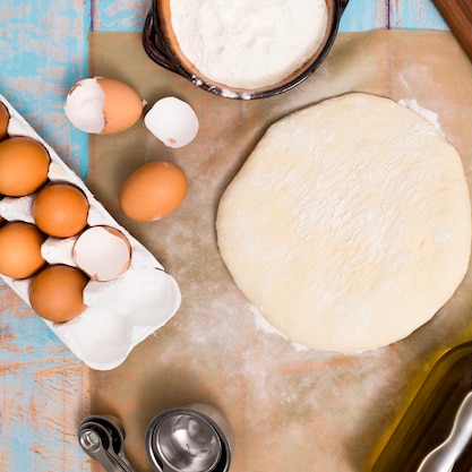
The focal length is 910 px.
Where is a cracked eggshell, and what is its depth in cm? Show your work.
Position in the image: (102, 105)
Edges: (65, 103), (142, 109)
Span in the image = sqrt((142 - 65)^2 + (109 - 103)^2) = 77 px
Physical span ≈ 6.2 cm
Depth = focal length * physical span / span in the image = 910 * 6.2 / 77 = 73.3 cm
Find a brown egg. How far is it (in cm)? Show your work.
Position in the image: (153, 191)
Edges: (122, 209), (183, 172)
Span in the image = sqrt((183 - 122)^2 + (209 - 172)^2) = 71 px
Physical span ≈ 5.7 cm
Depth = focal length * physical span / span in the image = 910 * 5.7 / 71 = 73.1 cm
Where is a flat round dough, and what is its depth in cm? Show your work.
Position in the image: (348, 224)
Edges: (273, 324), (427, 120)
Span in the image = sqrt((427 - 273)^2 + (324 - 120)^2) = 256 px
Physical span ≈ 21.2 cm
Depth = focal length * physical span / span in the image = 910 * 21.2 / 256 = 75.4 cm
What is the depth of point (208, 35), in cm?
73.8
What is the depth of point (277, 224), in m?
0.76
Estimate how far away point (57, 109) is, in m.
0.78
